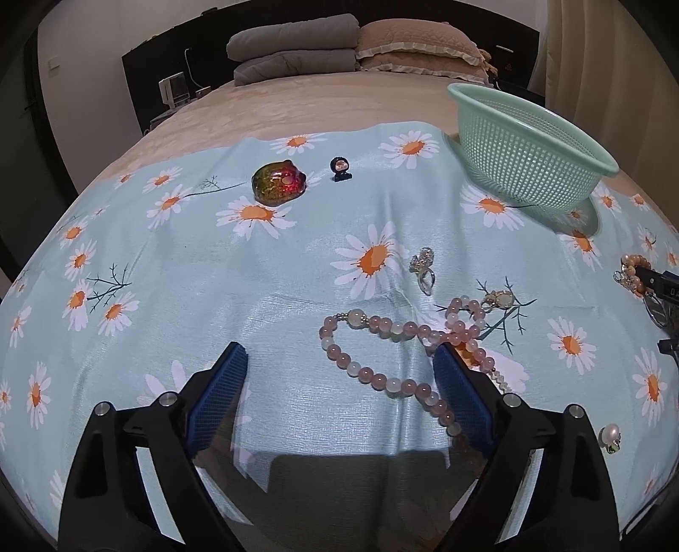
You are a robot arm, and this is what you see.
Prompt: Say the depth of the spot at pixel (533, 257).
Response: 5.8in

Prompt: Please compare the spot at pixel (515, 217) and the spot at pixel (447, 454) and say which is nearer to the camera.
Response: the spot at pixel (447, 454)

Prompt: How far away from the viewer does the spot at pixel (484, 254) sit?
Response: 5.9in

